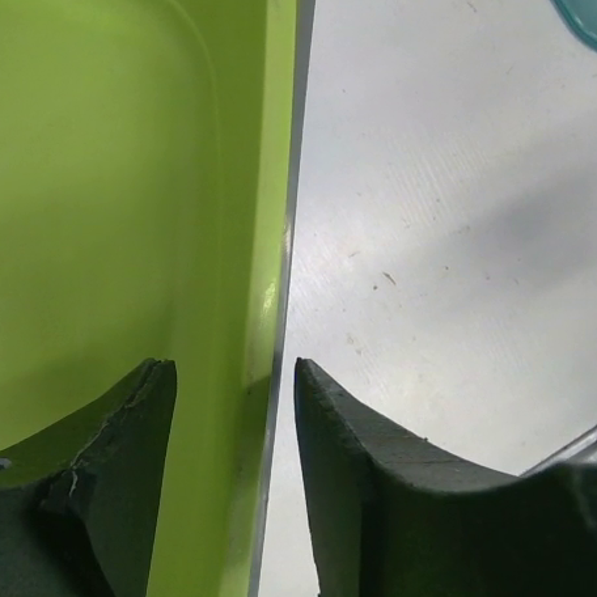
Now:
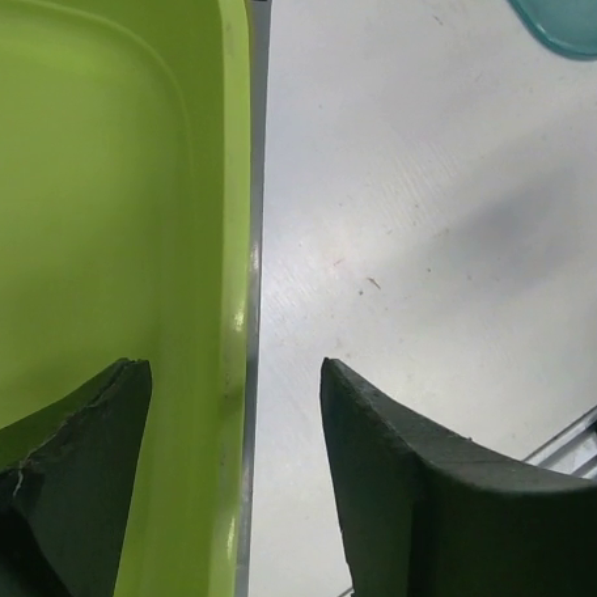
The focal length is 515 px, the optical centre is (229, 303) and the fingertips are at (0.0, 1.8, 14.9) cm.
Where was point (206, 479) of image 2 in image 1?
[220, 479]
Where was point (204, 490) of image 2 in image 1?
[217, 490]
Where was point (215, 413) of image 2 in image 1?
[235, 408]
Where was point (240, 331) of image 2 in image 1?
[267, 322]
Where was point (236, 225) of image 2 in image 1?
[269, 205]
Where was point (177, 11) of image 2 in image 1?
out of view
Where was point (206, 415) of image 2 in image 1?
[222, 411]
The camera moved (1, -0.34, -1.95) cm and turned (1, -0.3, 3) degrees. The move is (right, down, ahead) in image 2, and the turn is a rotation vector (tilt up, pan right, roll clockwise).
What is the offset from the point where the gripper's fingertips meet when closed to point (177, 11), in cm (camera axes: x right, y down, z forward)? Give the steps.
In image 1: out of view, so can't triangulate
Depth by eye ≈ 18.6 cm
Right of the camera ≈ -1.9 cm
Down from the camera ≈ -10.7 cm
Offset = (right, down, depth) - fingertips = (-1.9, -10.7, 18.6) - (0.0, 1.8, 14.9) = (-1.9, -12.5, 3.7) cm
If I closed now, would that point be between the fingertips? no
